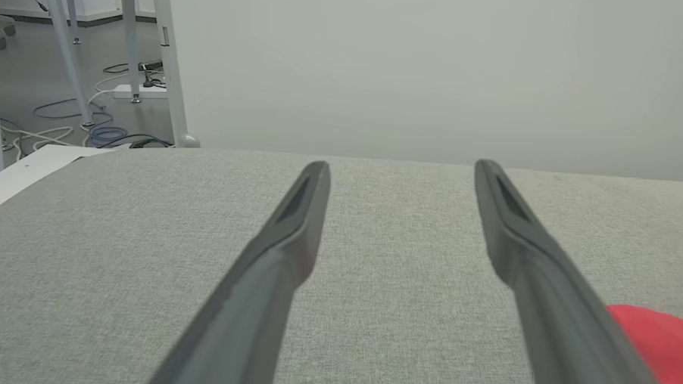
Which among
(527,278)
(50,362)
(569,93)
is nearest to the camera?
(527,278)

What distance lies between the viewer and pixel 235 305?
70mm

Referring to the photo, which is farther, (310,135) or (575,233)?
(310,135)

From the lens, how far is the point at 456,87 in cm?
65.0

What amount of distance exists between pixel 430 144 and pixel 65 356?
613 millimetres

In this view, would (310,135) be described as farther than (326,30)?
Yes

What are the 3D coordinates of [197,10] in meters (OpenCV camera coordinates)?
(-0.254, -0.320, 0.647)

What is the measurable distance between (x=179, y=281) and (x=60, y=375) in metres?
0.086

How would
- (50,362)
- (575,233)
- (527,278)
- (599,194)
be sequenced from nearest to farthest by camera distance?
(527,278) < (50,362) < (575,233) < (599,194)

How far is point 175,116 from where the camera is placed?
76.9cm

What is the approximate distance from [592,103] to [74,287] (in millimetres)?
782

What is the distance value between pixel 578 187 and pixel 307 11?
510 millimetres

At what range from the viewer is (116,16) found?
268.1 centimetres

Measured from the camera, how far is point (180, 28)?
670 millimetres

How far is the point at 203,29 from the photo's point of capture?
664 millimetres

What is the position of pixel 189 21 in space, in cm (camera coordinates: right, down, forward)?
(-27.1, -30.6, 66.1)

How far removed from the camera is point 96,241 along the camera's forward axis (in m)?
0.346

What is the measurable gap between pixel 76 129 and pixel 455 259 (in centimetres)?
147.5

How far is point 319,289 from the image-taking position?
0.300 metres

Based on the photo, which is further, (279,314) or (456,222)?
(456,222)

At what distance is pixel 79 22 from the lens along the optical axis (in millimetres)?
2480

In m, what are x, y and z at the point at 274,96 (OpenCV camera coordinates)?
(-0.127, -0.185, 0.714)

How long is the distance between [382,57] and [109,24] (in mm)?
2772
